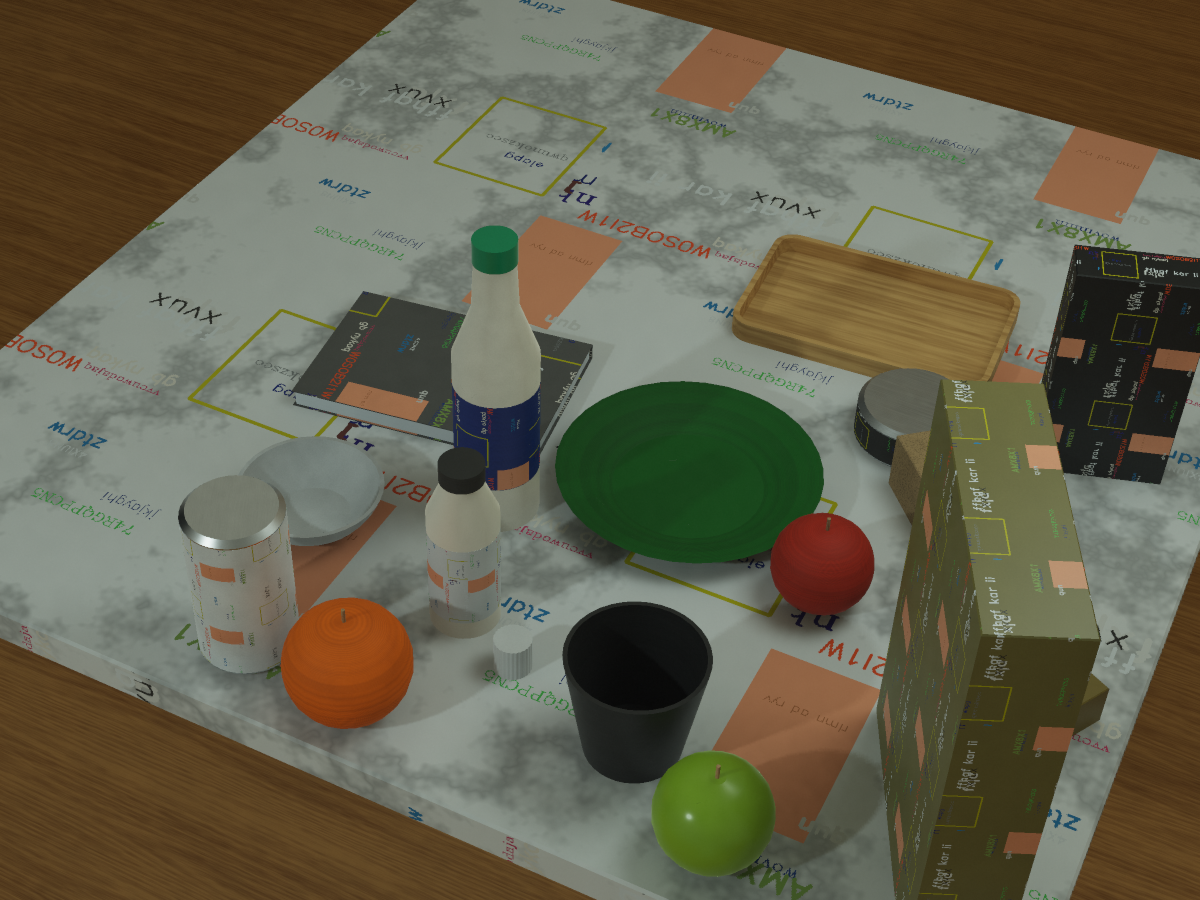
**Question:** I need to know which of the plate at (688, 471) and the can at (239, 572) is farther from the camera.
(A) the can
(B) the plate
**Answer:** B

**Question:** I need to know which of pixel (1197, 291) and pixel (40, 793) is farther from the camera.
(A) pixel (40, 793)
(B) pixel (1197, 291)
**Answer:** A

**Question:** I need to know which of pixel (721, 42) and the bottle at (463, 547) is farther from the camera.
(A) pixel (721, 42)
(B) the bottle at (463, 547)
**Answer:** A

